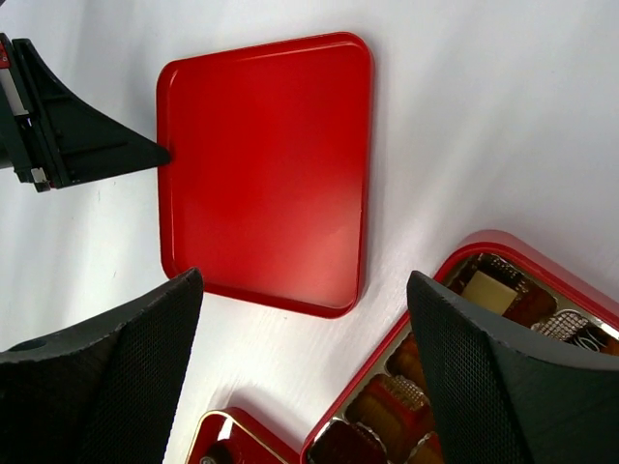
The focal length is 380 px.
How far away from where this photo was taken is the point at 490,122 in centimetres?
20.9

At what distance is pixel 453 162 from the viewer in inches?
8.67

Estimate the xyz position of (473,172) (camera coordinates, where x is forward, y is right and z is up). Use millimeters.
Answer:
(216, 93, 34)

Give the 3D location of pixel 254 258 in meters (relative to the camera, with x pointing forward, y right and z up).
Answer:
(0.294, -0.043, -0.021)

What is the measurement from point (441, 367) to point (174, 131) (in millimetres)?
288

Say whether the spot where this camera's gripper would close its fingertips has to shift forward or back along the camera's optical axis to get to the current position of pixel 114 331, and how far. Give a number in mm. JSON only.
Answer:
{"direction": "back", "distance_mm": 66}

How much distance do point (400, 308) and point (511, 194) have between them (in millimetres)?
96

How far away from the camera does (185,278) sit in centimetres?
12.7

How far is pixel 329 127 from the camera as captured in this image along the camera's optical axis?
0.829 feet

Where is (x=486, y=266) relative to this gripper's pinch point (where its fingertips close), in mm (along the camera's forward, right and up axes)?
(51, 96, 0)

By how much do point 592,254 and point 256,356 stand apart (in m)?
0.239

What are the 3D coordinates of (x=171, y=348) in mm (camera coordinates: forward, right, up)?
(112, -42, -35)

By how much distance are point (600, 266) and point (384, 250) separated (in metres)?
0.115

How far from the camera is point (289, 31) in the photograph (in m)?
0.259

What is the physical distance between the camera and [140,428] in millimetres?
93

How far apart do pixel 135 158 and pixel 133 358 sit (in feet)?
0.819

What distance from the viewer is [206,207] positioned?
31.1cm

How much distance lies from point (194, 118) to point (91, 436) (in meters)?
0.272

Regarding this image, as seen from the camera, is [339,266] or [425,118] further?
[339,266]

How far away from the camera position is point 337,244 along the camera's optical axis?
26.0cm

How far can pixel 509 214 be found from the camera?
21.0cm

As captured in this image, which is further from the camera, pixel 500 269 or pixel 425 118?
pixel 425 118

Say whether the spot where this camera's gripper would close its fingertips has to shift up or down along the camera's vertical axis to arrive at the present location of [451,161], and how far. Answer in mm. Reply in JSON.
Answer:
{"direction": "up", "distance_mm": 59}

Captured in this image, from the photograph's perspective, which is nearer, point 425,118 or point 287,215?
point 425,118

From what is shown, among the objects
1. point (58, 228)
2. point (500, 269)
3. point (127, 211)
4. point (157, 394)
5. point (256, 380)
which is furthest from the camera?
point (58, 228)

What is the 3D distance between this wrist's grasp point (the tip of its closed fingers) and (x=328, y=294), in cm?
12.3

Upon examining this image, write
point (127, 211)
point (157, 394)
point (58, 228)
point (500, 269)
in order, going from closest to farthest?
point (157, 394) < point (500, 269) < point (127, 211) < point (58, 228)
